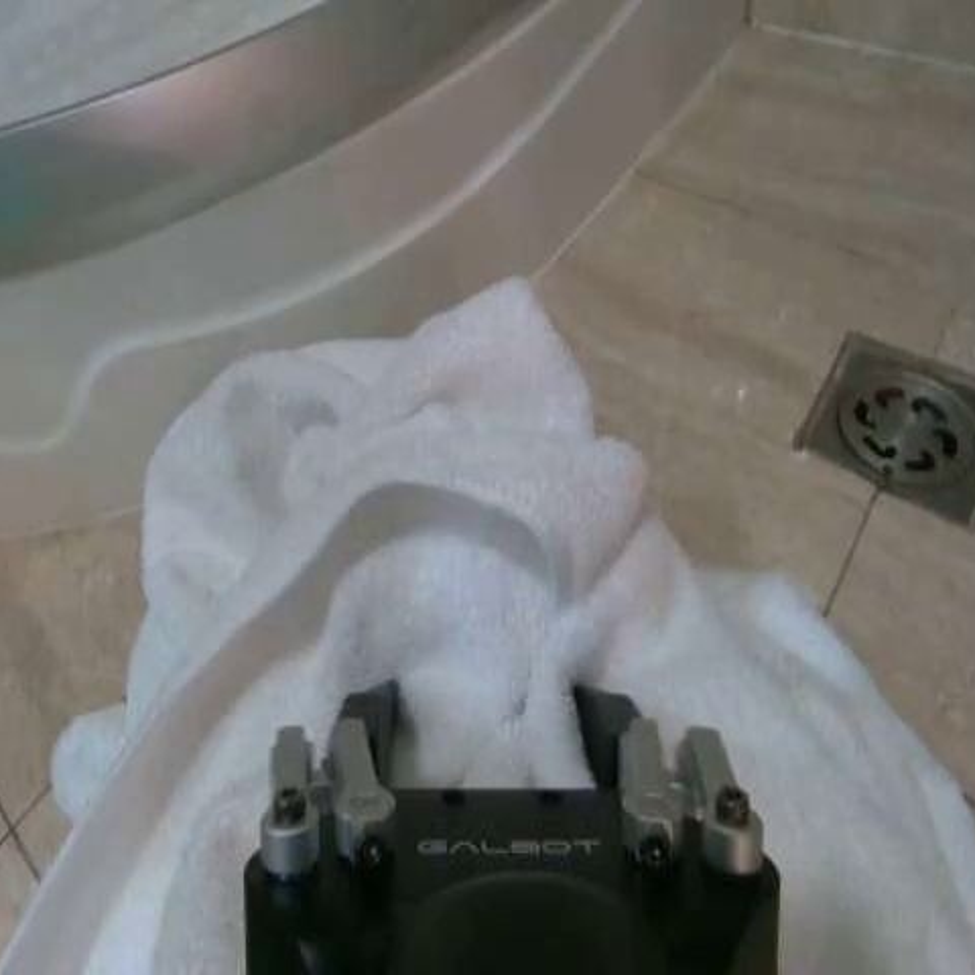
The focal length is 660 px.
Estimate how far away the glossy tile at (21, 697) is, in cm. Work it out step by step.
Actual size ~ 16.0 cm
Endpoints: (5, 543), (32, 798)
Size in the image = sqrt((32 - 5)**2 + (798 - 543)**2) = 256 px
Depth = focal length * actual size / size in the image = 660 * 16.0 / 256 = 41.2 cm
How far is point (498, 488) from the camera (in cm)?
20.9
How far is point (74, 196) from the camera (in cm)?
37.7
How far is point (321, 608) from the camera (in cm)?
22.7
